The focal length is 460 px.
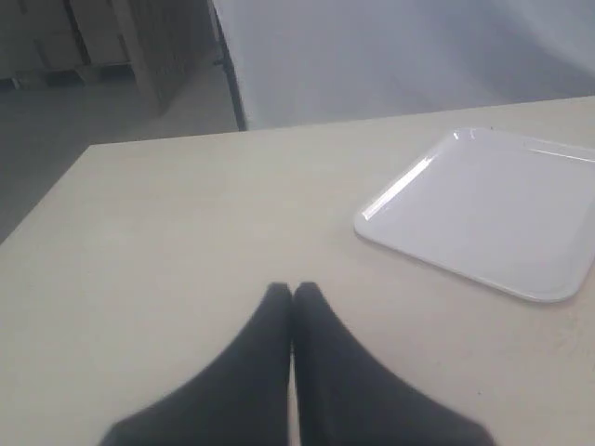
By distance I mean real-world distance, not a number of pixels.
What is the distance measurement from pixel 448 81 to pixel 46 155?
194.3cm

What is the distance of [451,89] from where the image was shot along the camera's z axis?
721 mm

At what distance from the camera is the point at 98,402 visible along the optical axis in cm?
31.3

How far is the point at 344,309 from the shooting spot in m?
0.356

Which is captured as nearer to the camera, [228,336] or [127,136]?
[228,336]

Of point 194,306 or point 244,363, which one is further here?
point 194,306

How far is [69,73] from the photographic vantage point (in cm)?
303.1

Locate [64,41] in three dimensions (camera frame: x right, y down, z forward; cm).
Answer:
(-135.1, -94.2, 270.3)

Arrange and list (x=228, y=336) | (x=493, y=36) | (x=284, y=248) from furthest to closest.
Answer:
(x=493, y=36) > (x=284, y=248) > (x=228, y=336)

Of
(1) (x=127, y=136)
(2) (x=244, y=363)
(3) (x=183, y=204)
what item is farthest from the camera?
(1) (x=127, y=136)

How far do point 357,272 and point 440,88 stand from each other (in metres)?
0.445

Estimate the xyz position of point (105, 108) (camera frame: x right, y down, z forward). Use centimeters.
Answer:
(-103.8, -51.4, 251.5)

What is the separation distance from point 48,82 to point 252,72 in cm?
274.1

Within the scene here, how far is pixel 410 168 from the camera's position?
0.507 meters

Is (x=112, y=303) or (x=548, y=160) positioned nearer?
(x=112, y=303)

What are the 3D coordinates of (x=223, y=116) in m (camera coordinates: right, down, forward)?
(-0.352, -0.419, 2.233)

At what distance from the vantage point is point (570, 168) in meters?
0.479

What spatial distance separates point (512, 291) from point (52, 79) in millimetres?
3250

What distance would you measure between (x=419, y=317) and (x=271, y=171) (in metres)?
0.270

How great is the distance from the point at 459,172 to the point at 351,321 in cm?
23.7

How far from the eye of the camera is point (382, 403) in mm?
62

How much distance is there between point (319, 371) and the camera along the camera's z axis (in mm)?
75

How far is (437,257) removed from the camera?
0.388 m
